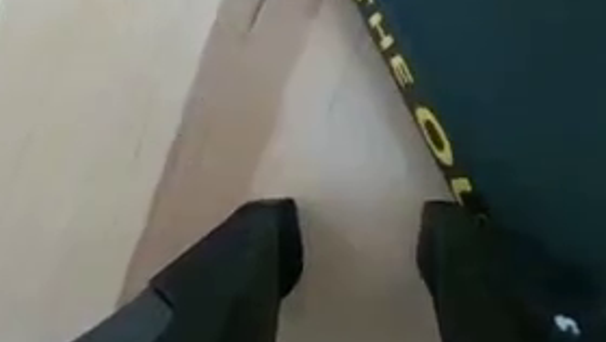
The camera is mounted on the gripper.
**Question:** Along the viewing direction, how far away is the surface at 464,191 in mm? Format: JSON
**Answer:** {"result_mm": 95}

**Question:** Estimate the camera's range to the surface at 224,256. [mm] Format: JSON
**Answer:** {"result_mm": 83}

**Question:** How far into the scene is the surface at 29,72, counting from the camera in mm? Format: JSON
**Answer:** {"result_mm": 103}

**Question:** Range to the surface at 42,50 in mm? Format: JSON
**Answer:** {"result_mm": 104}

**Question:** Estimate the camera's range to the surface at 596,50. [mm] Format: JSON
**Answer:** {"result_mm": 93}

